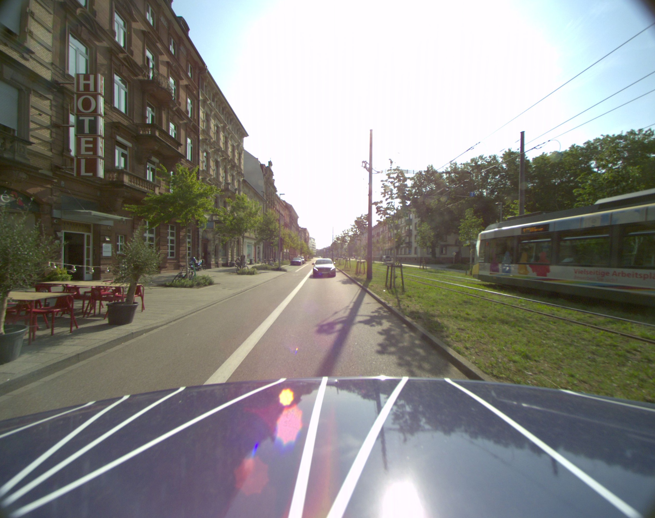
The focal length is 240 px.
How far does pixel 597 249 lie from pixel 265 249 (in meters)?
43.7

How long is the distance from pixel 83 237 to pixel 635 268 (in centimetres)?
2256

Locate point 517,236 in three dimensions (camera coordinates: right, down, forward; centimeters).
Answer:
(842, -101, 1062)

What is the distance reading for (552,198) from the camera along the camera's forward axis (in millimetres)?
46005

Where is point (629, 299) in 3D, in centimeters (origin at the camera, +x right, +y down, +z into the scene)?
(838, 113, 667)

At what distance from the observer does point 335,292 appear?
37.1 ft

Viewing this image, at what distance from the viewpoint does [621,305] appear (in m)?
6.86

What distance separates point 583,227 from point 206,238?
26715mm

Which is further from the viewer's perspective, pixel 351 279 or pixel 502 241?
pixel 351 279

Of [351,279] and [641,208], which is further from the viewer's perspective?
[351,279]

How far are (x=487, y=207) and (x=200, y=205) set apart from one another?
5209 centimetres

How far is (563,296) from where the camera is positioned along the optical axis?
335 inches

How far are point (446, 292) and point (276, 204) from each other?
169ft

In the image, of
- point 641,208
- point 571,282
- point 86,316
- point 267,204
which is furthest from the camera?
point 267,204

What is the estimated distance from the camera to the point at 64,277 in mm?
3814

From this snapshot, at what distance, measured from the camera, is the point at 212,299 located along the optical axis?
9217 mm

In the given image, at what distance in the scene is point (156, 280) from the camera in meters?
5.69

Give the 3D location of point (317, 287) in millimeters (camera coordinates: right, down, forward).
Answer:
(-552, 1538, 12962)

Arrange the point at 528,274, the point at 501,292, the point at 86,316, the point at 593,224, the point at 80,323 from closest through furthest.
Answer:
the point at 80,323, the point at 86,316, the point at 593,224, the point at 528,274, the point at 501,292

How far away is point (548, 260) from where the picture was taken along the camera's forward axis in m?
9.10

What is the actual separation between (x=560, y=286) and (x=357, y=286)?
795cm

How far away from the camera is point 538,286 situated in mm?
9484

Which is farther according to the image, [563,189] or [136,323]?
[563,189]
